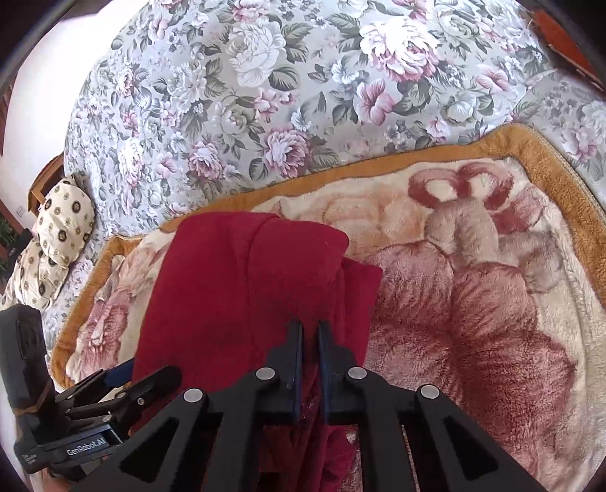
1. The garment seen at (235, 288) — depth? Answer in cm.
About 16 cm.
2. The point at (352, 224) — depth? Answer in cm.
About 23 cm.
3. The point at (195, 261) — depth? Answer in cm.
About 18 cm.
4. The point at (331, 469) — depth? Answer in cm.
About 10 cm.
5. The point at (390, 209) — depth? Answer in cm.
About 22 cm.
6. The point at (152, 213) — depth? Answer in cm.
About 47 cm.
